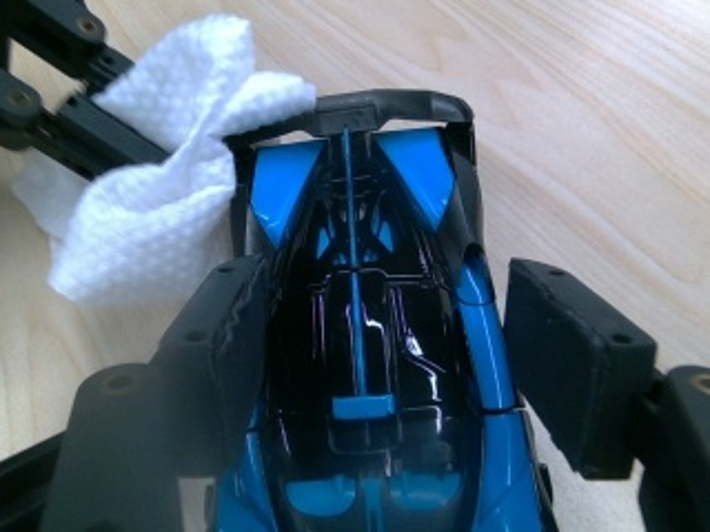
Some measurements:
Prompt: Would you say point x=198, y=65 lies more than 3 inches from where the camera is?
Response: Yes.

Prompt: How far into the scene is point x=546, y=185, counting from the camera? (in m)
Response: Approximately 0.157 meters.

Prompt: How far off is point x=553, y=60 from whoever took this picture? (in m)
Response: Approximately 0.188 meters.

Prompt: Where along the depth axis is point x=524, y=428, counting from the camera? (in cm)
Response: Approximately 8.0 centimeters.

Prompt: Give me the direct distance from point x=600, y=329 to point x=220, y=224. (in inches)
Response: Approximately 3.2 inches.

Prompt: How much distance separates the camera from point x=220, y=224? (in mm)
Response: Approximately 113 millimeters.

